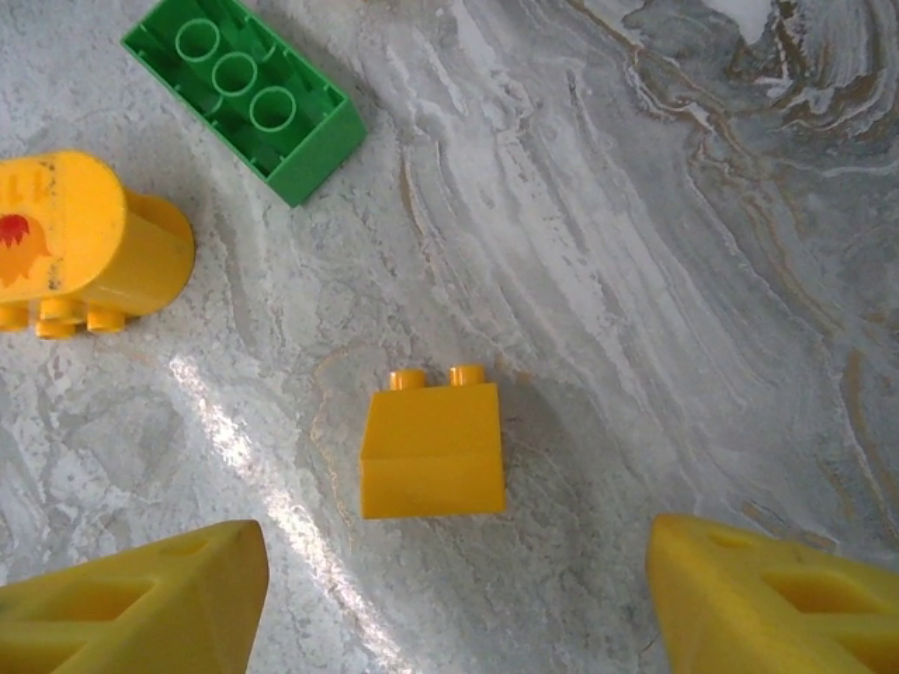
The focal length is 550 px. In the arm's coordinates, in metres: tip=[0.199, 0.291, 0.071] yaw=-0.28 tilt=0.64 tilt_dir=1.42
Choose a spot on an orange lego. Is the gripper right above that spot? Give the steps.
Orange lego: pixel (431, 450)
Spot straight below the gripper: (468, 525)
Error right in the image ≈ -0.008 m
Error up in the image ≈ 0.016 m
Image right, in the arm's axes = (cos(yaw), sin(yaw)) = (cos(-0.28), sin(-0.28)) = (0.961, -0.276)
Image up, in the arm's axes = (-sin(yaw), cos(yaw)) = (0.276, 0.961)
Move = error right × image right + error up × image up = -0.008 × (0.961, -0.276) + 0.016 × (0.276, 0.961) = (-0.003, 0.018) m
Goal = tip + move = (0.199, 0.291) + (-0.003, 0.018) = (0.196, 0.309) m
Length of the move = √((-0.003)² + 0.018²) = 0.018 m
Lined up (within 0.02 m)? 0.018 < 0.02, so yes
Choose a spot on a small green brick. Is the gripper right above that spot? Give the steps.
Small green brick: pixel (273, 108)
Spot straight below the gripper: (468, 525)
Error right in the image ≈ -0.051 m
Error up in the image ≈ 0.109 m
Image right, in the arm's axes = (cos(yaw), sin(yaw)) = (cos(-0.28), sin(-0.28)) = (0.961, -0.276)
Image up, in the arm's axes = (-sin(yaw), cos(yaw)) = (0.276, 0.961)
Move = error right × image right + error up × image up = -0.051 × (0.961, -0.276) + 0.109 × (0.276, 0.961) = (-0.019, 0.119) m
Goal = tip + move = (0.199, 0.291) + (-0.019, 0.119) = (0.180, 0.410) m
Length of the move = √((-0.019)² + 0.119²) = 0.121 m
Lined up (within 0.02 m)? 0.121 ≥ 0.02, so no
